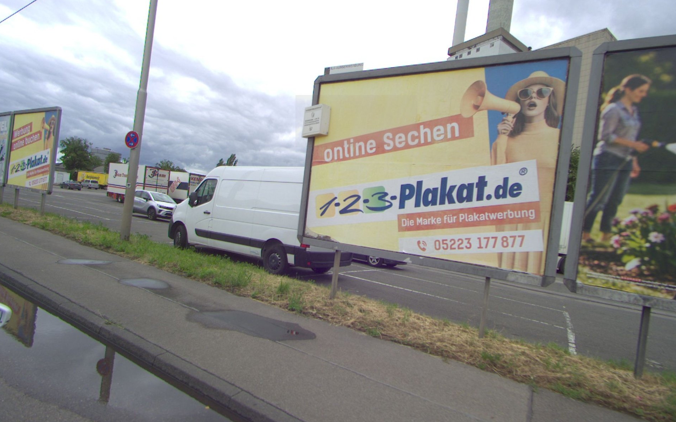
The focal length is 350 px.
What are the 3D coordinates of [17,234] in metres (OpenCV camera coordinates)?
(-7.34, 0.52, 8.06)

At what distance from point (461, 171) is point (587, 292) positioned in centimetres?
199

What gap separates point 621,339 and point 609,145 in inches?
185

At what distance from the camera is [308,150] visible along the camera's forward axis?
599 cm

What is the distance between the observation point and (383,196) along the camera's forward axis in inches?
208

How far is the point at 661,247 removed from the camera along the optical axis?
3.62 metres

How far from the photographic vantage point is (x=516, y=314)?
756 centimetres

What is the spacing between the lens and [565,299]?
12.4m

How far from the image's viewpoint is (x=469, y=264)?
4.53m

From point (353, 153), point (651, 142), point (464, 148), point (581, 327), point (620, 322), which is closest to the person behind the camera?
point (651, 142)

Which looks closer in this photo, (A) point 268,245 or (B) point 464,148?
(B) point 464,148

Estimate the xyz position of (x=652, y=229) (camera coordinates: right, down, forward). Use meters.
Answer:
(3.32, 0.19, 3.67)

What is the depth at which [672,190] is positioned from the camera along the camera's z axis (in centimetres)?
361

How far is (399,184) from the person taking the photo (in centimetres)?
519

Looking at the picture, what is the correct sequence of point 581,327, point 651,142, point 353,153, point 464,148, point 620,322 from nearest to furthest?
point 651,142 → point 464,148 → point 353,153 → point 581,327 → point 620,322

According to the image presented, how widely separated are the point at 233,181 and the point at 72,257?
368 centimetres

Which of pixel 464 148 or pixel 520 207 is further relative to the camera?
pixel 464 148

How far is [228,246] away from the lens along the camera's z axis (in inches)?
343

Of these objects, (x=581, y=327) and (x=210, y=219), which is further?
(x=210, y=219)

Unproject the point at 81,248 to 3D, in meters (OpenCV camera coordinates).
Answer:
(-5.57, 0.79, 7.61)

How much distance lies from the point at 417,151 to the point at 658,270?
3002mm

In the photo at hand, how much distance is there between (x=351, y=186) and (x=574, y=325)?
5698 mm

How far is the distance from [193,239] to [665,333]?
11651mm
